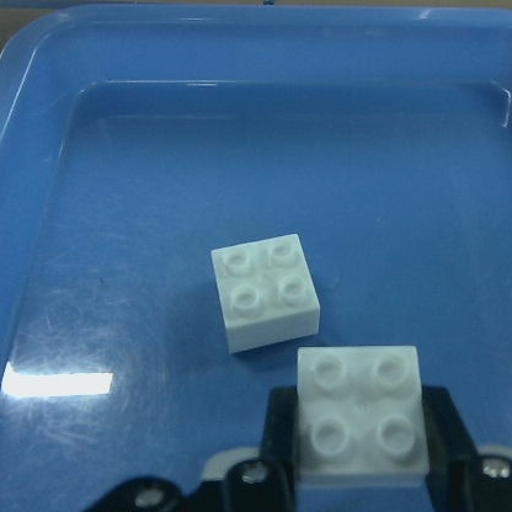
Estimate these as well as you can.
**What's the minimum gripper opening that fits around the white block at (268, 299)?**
Maybe 3.1cm.

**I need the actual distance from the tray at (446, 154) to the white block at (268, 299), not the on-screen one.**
Looks like 12.1cm.

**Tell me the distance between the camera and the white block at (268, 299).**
I'd say 19.2cm.

